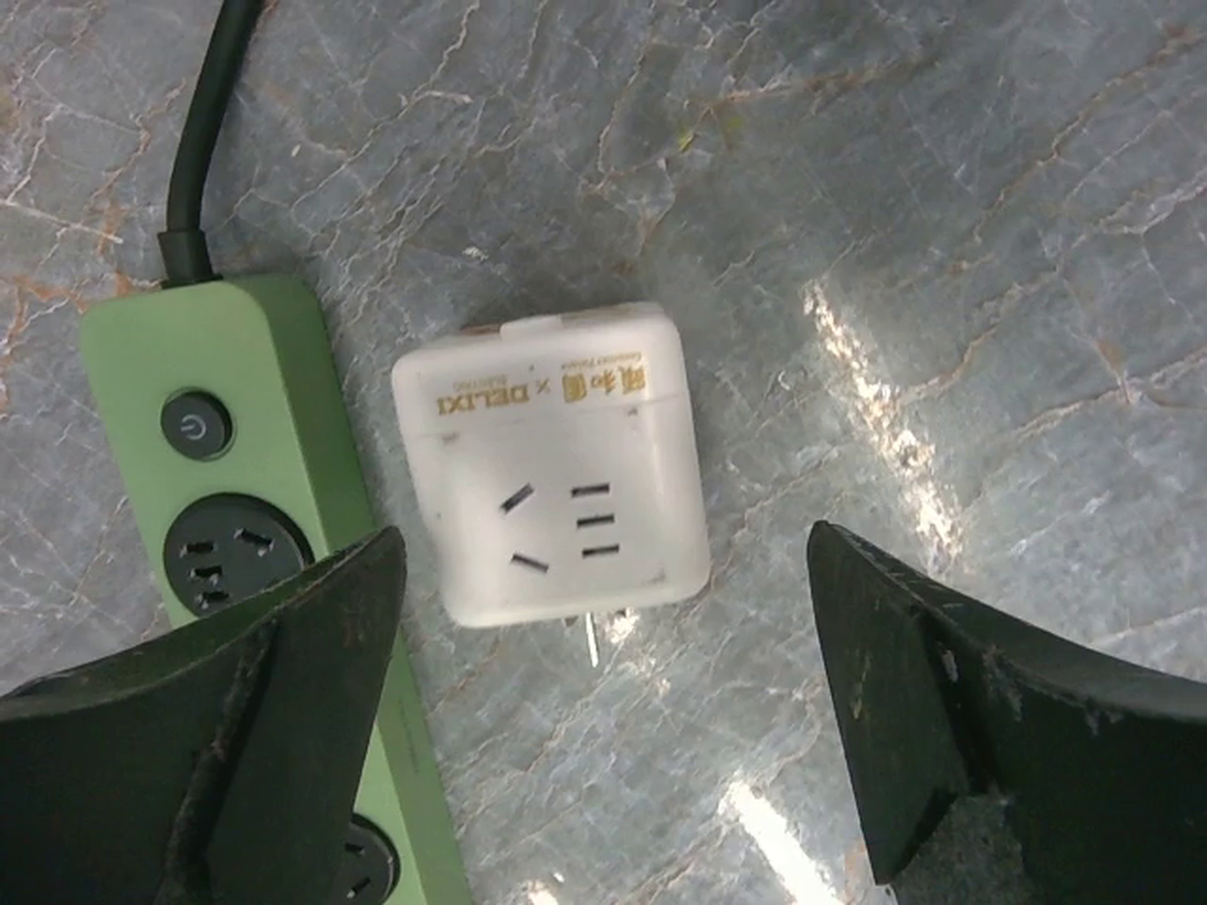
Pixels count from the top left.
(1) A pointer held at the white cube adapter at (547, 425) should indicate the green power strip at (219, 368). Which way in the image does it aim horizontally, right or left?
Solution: left
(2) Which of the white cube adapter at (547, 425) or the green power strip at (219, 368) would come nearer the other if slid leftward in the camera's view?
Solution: the white cube adapter
